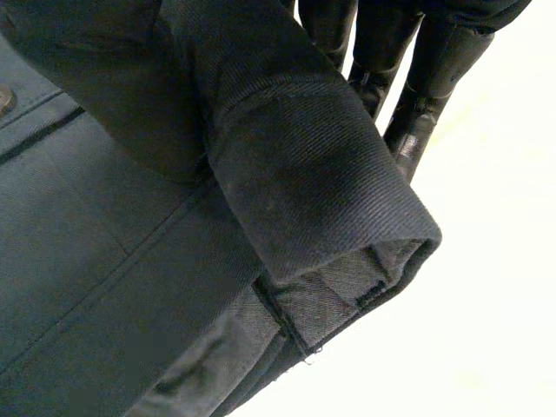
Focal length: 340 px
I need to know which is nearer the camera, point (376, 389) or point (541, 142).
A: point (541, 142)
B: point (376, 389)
A
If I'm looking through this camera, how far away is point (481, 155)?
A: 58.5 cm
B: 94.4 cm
A
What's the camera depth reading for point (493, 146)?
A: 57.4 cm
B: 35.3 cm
A
